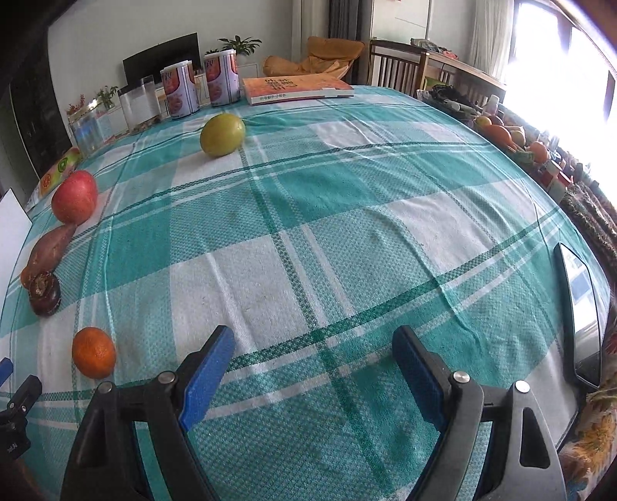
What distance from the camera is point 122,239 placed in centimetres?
16.2

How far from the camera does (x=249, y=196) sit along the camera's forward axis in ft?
0.614

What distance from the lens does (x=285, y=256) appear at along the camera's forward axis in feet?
0.497

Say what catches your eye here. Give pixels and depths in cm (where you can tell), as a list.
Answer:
- apple [74,197]
- green fruit [223,134]: 20.6 cm
- orange book [295,89]: 34.9 cm
- phone [580,312]

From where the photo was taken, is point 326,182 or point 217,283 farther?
point 326,182

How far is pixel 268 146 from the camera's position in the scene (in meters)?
0.241

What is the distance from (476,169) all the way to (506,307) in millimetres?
208

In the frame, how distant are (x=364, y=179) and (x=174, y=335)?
19.7 centimetres

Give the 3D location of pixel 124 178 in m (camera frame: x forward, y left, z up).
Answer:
(0.223, 0.246, 0.114)

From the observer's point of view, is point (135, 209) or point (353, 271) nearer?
point (353, 271)

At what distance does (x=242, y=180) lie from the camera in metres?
0.202

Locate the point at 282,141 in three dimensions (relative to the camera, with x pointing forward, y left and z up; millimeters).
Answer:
(248, 35, 144)

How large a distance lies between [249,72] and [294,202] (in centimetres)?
270.7

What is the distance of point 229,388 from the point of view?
0.102 m

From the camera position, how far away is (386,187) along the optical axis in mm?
199

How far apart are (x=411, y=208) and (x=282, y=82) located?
409 millimetres

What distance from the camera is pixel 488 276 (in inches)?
5.59
